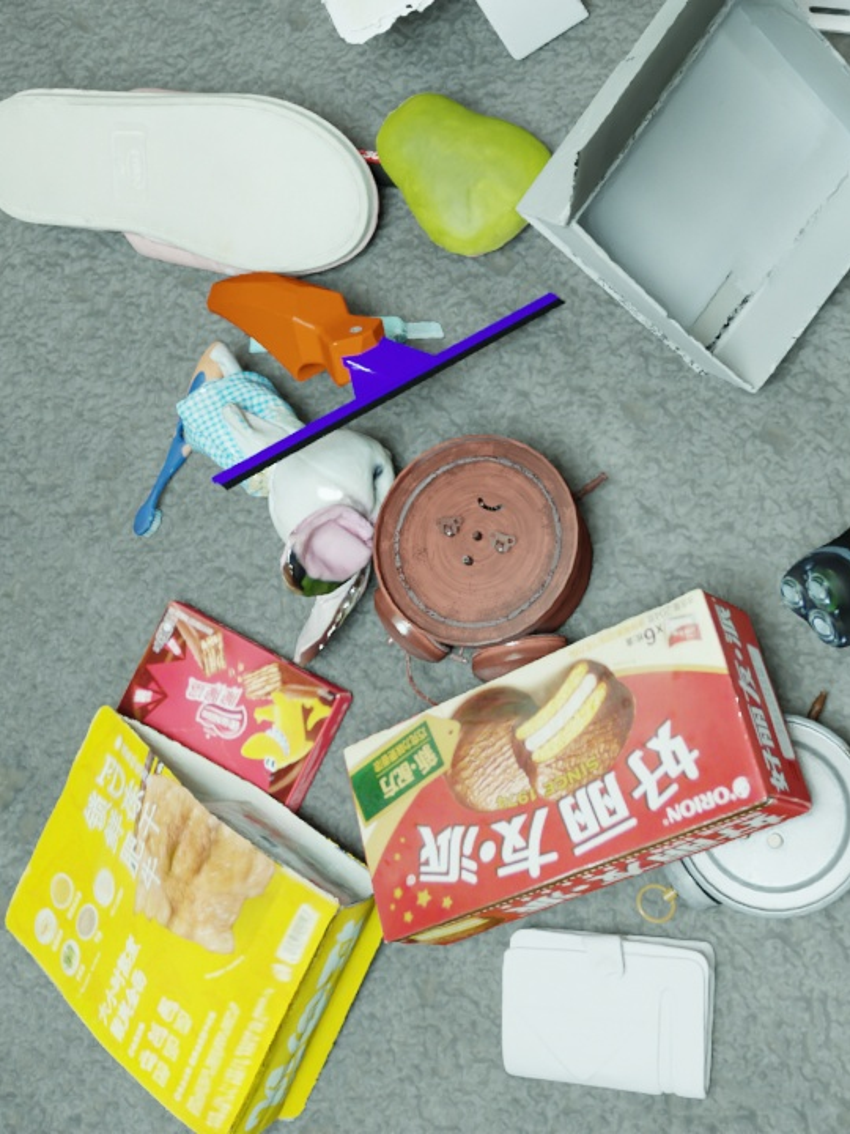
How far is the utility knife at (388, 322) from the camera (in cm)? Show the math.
Opposite edges: (248, 342), (441, 326)
True span across the view ≈ 12.1 cm
Span in pixels = √((441 - 248)² + (342 - 326)²) = 194 px
Focal length ≈ 1440 px
Depth = focal length · true span / span in pixels = 1440 · 12.1 / 194 = 89.8 cm
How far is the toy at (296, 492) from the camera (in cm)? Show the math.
Opposite edges: (212, 343), (347, 619)
True span across the view ≈ 18.4 cm
Span in pixels = √((347 - 212)² + (619 - 343)²) = 307 px
Depth = focal length · true span / span in pixels = 1440 · 18.4 / 307 = 86.3 cm
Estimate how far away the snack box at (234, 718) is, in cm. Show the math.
Opposite edges: (142, 654), (325, 754)
True span across the view ≈ 12.7 cm
Span in pixels = √((325 - 142)² + (754 - 654)²) = 209 px
Depth = focal length · true span / span in pixels = 1440 · 12.7 / 209 = 87.5 cm
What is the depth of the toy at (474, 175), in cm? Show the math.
Opposite edges: (376, 135), (525, 194)
True span across the view ≈ 9.6 cm
Span in pixels = √((525 - 376)² + (194 - 135)²) = 160 px
Depth = focal length · true span / span in pixels = 1440 · 9.6 / 160 = 86.4 cm
